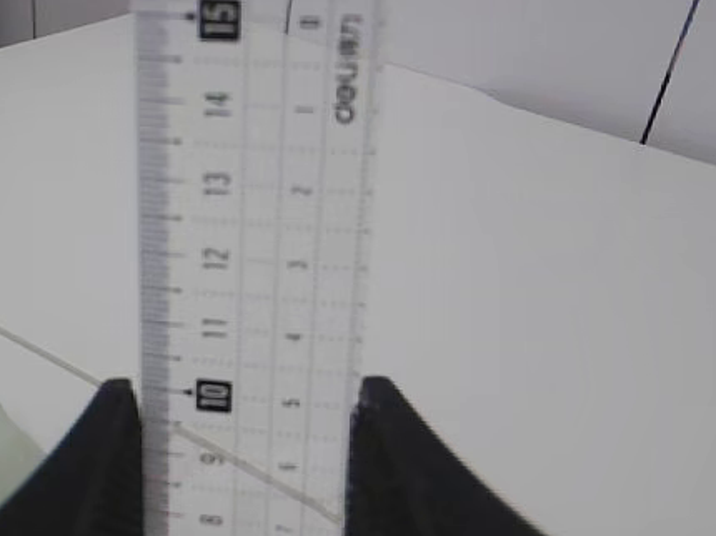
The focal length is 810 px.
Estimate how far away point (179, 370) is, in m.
0.108
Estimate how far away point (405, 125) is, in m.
0.745
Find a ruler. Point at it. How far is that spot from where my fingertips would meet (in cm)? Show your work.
Where the fingertips would meet: pixel (241, 401), depth ≈ 12.1 cm
Ruler: pixel (255, 87), depth ≈ 9.7 cm
Forward = object depth - fingertip depth = 9.7 - 12.1 = -2.4 cm
Right of the fingertips ≈ 0.2 cm
Down from the fingertips ≈ -4.2 cm
Distance = √(forward² + right² + down²) = √((-2.4)² + 0.2² + (-4.2)²) = 4.8 cm
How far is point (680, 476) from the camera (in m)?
0.390
